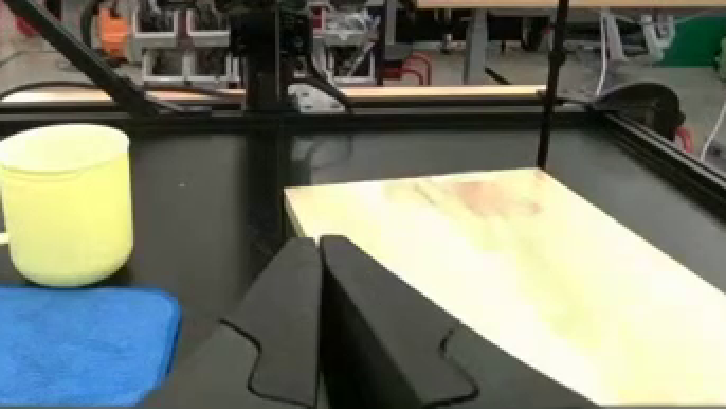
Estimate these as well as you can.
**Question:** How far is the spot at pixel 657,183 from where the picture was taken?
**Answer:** 65.3 centimetres.

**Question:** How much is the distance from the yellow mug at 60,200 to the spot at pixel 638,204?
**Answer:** 46.0 centimetres.

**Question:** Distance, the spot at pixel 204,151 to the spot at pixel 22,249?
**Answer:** 28.5 centimetres.

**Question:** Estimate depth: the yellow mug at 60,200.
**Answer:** 39.3 centimetres.

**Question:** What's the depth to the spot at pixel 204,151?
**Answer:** 67.7 centimetres.

